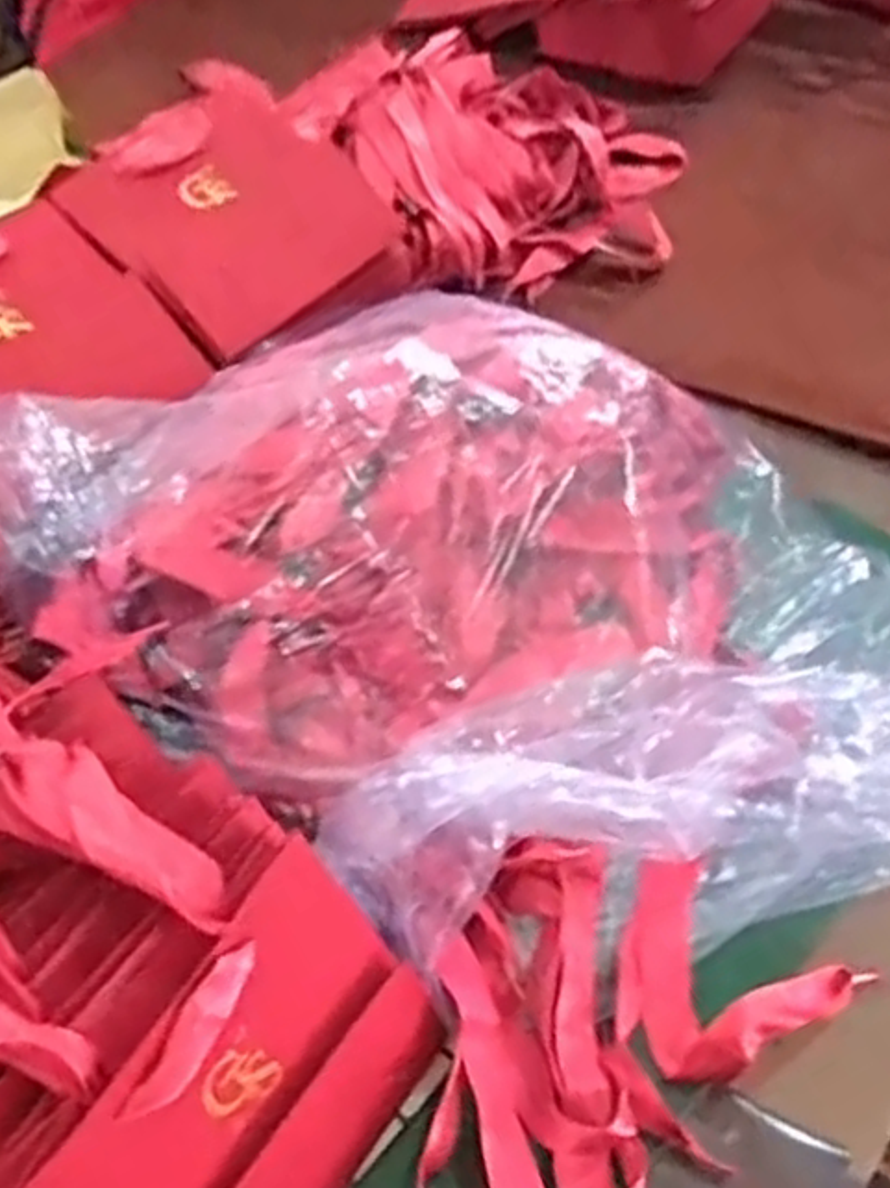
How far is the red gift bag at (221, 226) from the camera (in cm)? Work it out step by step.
Opposite edges: (150, 118), (308, 315)
Actual size ≈ 14.2 cm
Size in the image = sqrt((308 - 150)^2 + (315 - 118)^2) = 253 px
Focal length ≈ 1170 px
Depth = focal length * actual size / size in the image = 1170 * 14.2 / 253 = 65.7 cm
